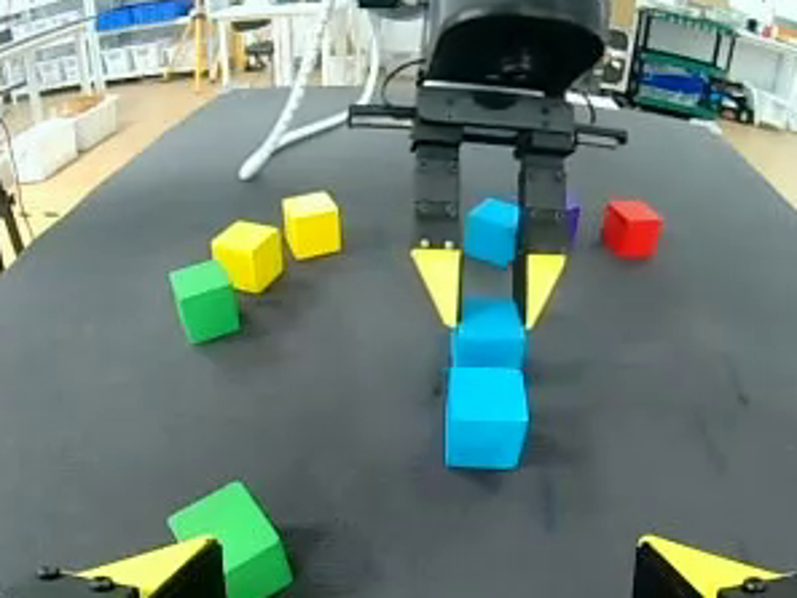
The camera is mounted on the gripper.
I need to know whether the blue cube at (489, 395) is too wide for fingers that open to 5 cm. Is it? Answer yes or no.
no

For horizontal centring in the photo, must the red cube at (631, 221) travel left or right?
left

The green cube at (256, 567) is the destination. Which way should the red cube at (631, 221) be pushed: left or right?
left

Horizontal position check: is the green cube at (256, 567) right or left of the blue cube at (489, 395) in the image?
left

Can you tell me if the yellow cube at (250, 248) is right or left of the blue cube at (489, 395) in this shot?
left

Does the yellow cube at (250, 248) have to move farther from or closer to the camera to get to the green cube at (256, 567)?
closer

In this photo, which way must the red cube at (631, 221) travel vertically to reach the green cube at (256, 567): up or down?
down

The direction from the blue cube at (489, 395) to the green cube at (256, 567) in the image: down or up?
down

